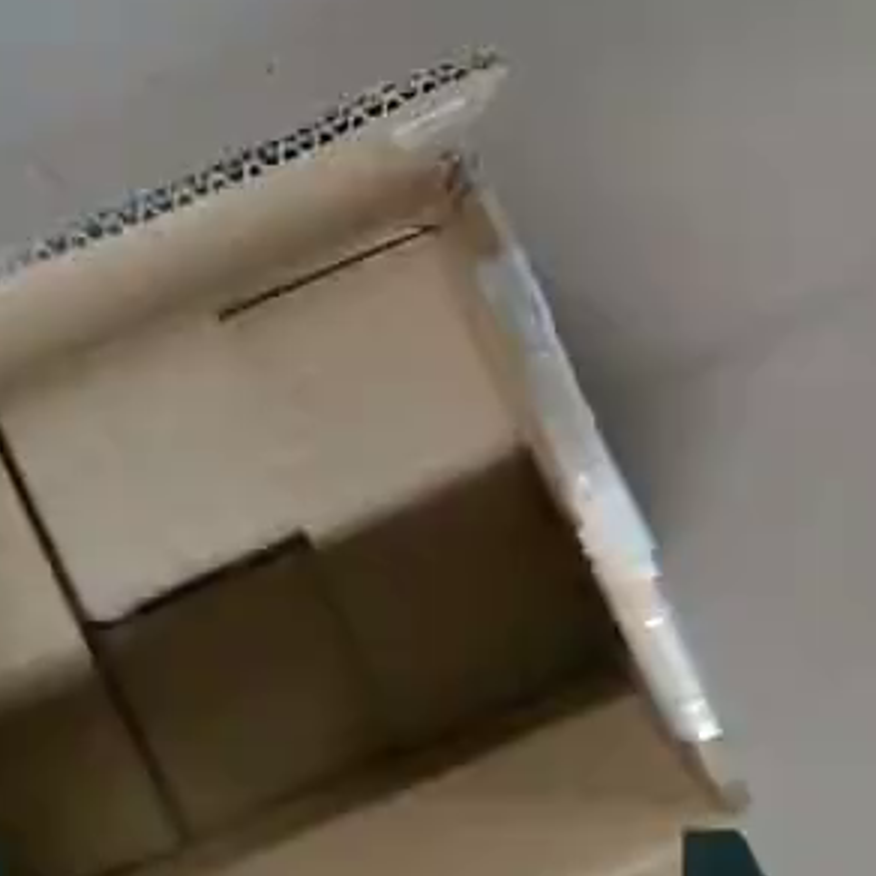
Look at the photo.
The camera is 544 mm above the floor.
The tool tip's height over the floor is 392 mm.
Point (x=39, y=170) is 0 mm above the floor.
